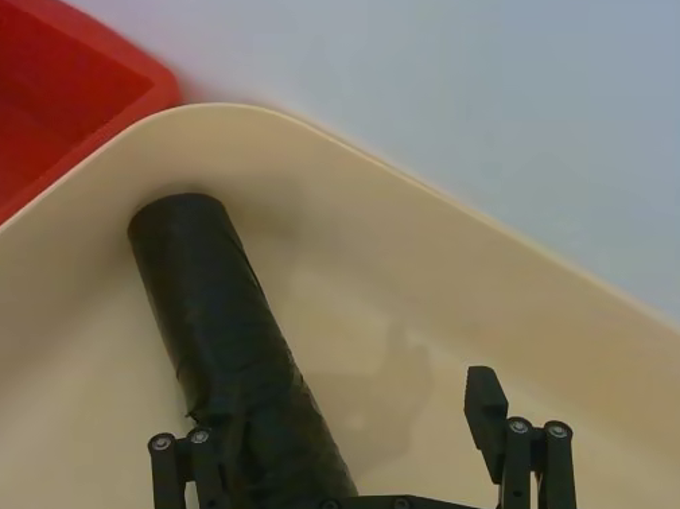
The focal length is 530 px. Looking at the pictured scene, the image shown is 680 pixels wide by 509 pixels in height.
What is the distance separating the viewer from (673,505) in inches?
9.01

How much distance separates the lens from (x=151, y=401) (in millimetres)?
209

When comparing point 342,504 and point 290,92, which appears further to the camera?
point 290,92

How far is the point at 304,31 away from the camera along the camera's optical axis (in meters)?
0.193

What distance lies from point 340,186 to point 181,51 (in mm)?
88

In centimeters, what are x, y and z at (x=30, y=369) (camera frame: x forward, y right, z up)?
(19.5, -11.7, -4.3)

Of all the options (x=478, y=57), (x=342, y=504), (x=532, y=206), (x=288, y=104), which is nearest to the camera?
(x=342, y=504)

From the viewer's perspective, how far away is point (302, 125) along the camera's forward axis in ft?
0.659

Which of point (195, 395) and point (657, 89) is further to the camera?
point (195, 395)

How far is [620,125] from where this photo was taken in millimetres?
162

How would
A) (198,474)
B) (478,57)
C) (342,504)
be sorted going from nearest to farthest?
1. (342,504)
2. (198,474)
3. (478,57)

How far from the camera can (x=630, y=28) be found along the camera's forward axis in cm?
14.3

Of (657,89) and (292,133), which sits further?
(292,133)

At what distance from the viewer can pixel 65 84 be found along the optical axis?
0.230 m

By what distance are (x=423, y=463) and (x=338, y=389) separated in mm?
48

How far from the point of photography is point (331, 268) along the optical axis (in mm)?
247

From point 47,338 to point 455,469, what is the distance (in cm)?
17.5

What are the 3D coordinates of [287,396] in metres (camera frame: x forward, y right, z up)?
(0.174, -0.017, -0.047)

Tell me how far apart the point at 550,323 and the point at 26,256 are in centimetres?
19.5

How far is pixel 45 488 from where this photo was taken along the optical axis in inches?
7.28

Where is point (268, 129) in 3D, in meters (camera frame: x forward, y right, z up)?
(0.206, -0.028, 0.048)

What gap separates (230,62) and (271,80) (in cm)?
1.9

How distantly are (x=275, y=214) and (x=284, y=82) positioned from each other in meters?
0.058
